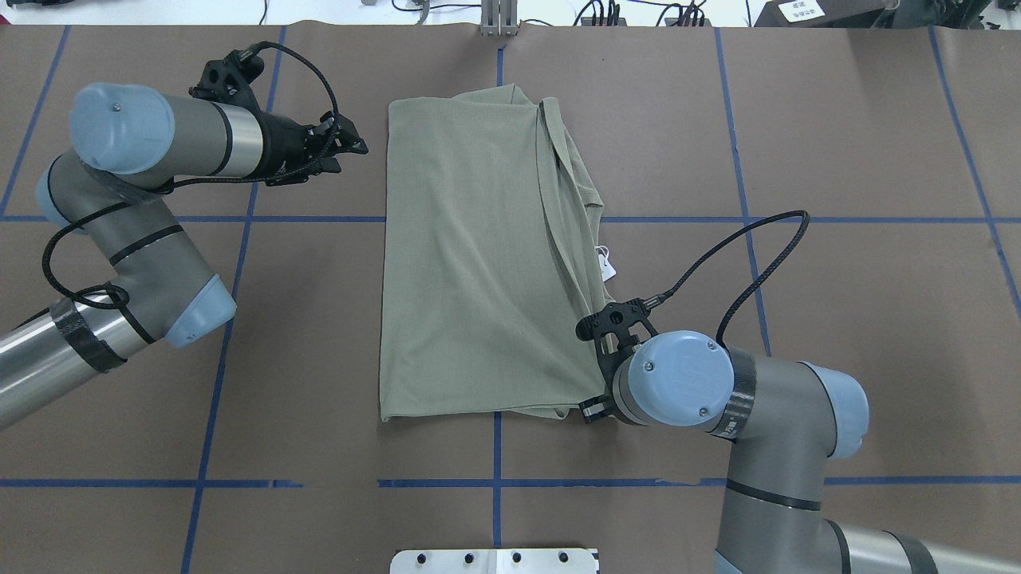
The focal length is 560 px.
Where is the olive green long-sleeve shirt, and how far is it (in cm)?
(493, 213), 88.9 cm
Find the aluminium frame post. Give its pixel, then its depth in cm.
(498, 17), 99.2 cm
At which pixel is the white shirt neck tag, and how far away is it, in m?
(608, 271), 0.862 m
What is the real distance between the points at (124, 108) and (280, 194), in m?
0.448
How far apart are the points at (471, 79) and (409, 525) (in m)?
0.735
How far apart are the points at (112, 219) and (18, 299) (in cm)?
47.7
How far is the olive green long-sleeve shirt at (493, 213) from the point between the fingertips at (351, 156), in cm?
23.4
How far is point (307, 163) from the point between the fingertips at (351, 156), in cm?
12.9
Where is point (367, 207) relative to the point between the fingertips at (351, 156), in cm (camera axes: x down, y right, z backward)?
5.3, -1.1, -12.8
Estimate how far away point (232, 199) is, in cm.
90.2
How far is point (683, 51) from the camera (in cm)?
102.4
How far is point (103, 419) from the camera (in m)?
0.780
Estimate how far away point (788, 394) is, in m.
0.455
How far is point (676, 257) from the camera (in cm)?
88.0
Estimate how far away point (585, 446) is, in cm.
77.5
